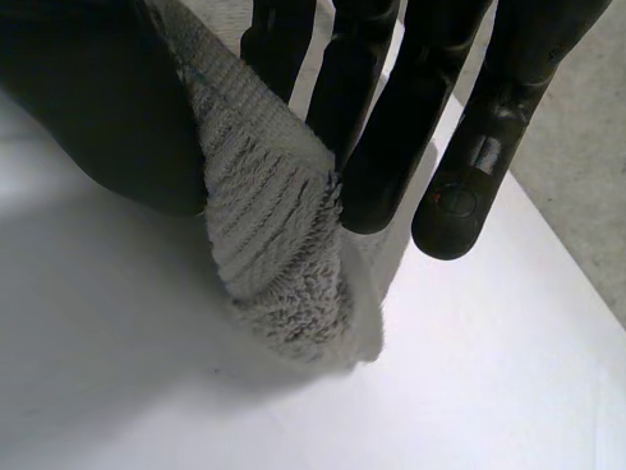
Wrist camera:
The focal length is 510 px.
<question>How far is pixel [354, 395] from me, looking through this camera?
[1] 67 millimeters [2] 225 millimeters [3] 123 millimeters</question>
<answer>[2] 225 millimeters</answer>
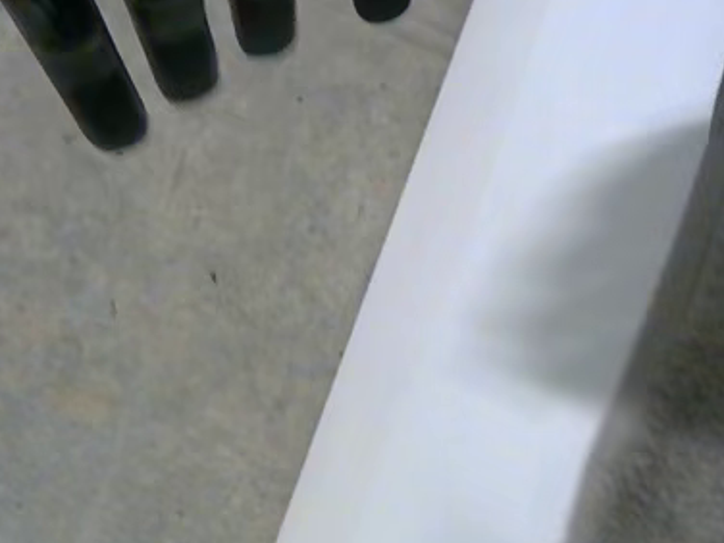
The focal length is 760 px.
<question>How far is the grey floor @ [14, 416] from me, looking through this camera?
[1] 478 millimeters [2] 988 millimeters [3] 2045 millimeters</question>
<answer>[1] 478 millimeters</answer>
